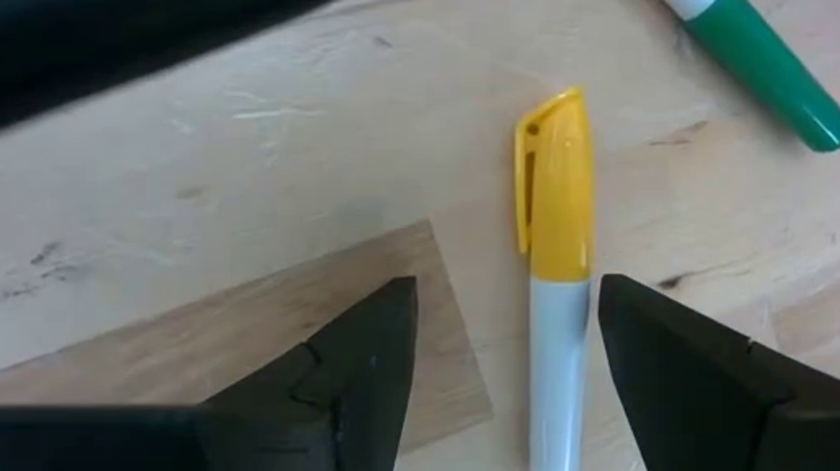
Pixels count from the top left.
Input: How far is the green marker from the end effector fingertips?
Output: about 2.6 inches
Input: how far left right up down to get on the yellow cap
Output: right by 0.2 inches, up by 0.9 inches
